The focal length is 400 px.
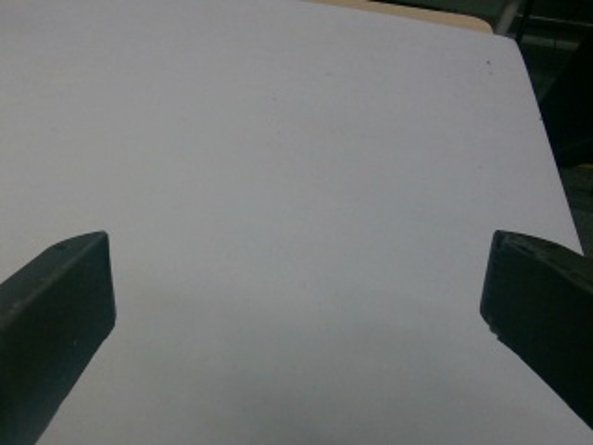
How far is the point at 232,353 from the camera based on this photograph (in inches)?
5.56

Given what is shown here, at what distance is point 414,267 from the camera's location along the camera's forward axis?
6.92 inches

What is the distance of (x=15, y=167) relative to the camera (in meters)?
0.19

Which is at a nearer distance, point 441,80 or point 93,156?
point 93,156

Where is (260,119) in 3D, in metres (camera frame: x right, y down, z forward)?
(-0.022, -0.061, 0.240)

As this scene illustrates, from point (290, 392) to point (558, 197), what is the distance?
0.17 m

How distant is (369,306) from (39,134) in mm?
198

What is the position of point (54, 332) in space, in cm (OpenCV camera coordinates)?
(-4.2, 1.9, 6.6)

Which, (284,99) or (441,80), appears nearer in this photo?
(284,99)

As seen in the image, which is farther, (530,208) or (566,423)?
(530,208)

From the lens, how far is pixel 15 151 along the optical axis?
201 mm

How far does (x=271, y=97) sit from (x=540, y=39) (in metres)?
1.71

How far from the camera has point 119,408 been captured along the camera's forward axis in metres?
0.12

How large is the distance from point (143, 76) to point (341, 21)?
6.99 inches

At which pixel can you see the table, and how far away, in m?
[284,139], 0.229 m

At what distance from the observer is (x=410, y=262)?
0.18 metres

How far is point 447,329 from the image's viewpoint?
0.16 meters

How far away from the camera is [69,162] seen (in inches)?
7.85
